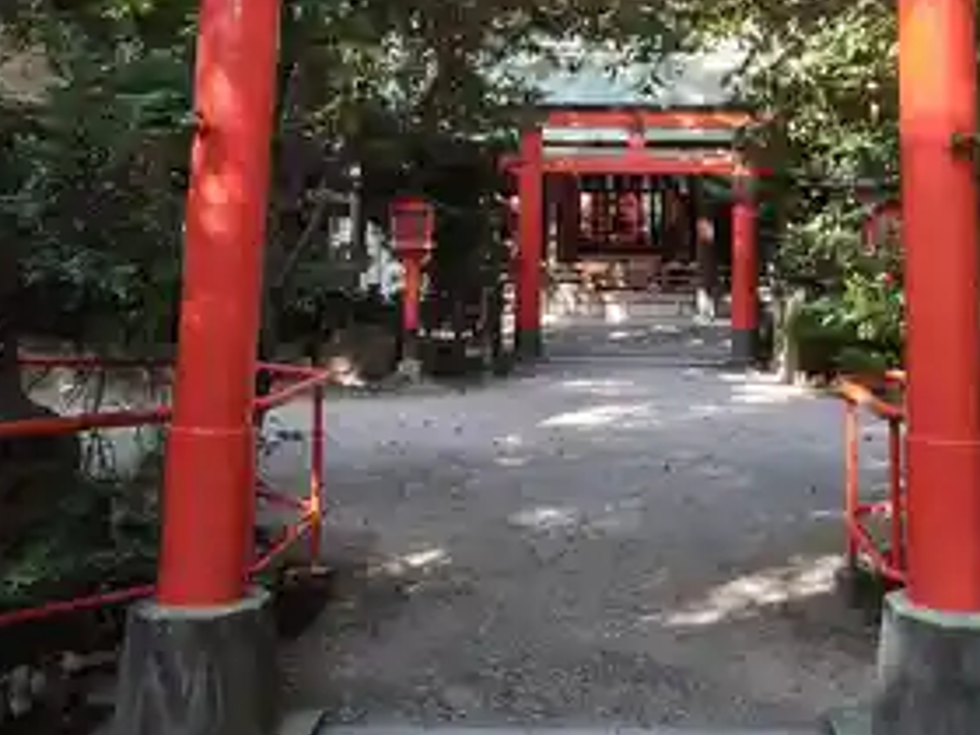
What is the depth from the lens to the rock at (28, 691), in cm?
418.0
